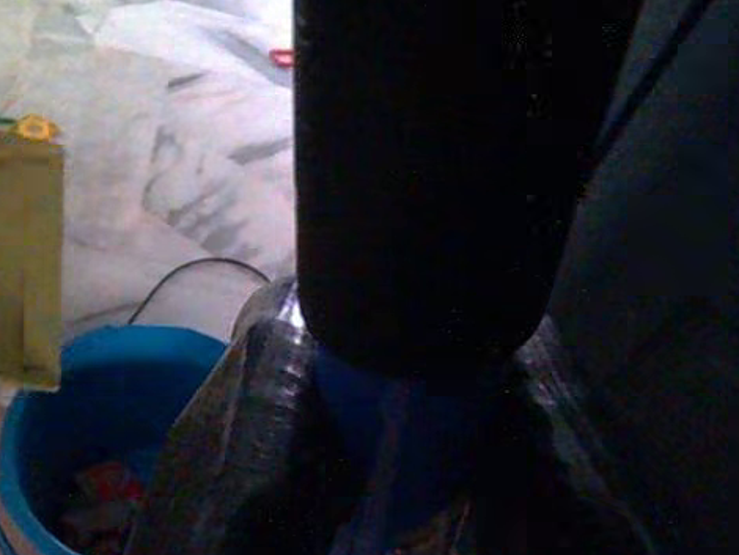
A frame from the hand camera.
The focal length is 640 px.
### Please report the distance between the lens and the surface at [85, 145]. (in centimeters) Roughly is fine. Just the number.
109

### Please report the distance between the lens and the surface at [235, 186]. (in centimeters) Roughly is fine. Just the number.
113

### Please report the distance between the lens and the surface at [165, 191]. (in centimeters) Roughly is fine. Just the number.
108

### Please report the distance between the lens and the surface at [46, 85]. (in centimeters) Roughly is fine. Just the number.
116

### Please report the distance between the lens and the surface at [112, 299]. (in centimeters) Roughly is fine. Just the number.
91

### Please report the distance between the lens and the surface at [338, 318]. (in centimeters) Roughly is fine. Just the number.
6

